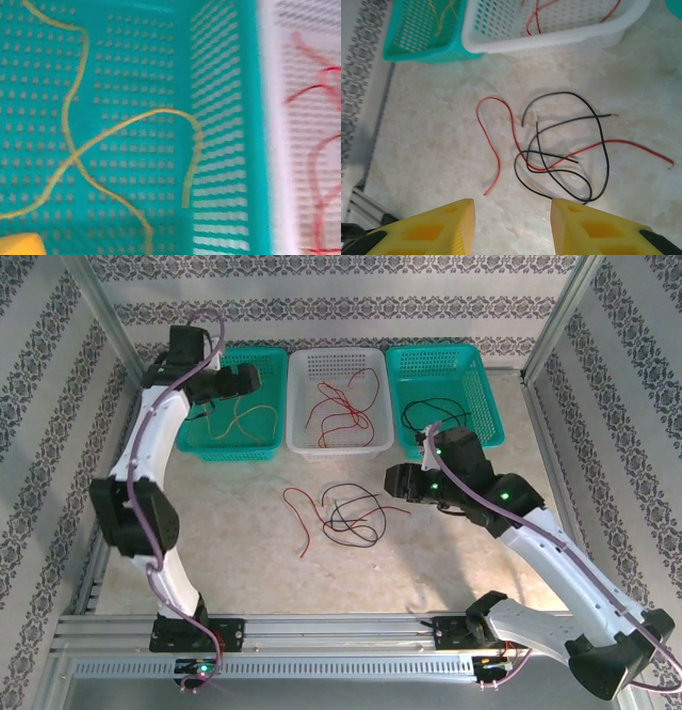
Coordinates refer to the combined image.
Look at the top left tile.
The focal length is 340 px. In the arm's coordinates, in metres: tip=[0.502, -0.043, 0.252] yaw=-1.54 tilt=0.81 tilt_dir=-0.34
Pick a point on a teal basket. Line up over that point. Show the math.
Teal basket: pixel (231, 50)
Spot straight below the gripper: (120, 237)
Error right in the picture ≈ 0.071 m
Error up in the picture ≈ 0.155 m
Picture right, in the arm's axes = (cos(yaw), sin(yaw)) = (cos(-1.54), sin(-1.54)) = (0.031, -1.000)
Picture up, in the arm's axes = (-sin(yaw), cos(yaw)) = (1.000, 0.031)
Move = error right * picture right + error up * picture up = 0.071 * (0.031, -1.000) + 0.155 * (1.000, 0.031) = (0.157, -0.066) m
Target = tip + move = (0.502, -0.043) + (0.157, -0.066) = (0.659, -0.109) m
Distance to move = sqrt(0.157^2 + (-0.066)^2) = 0.170 m
Lined up before moving (within 0.02 m)? 0.170 >= 0.02, so no
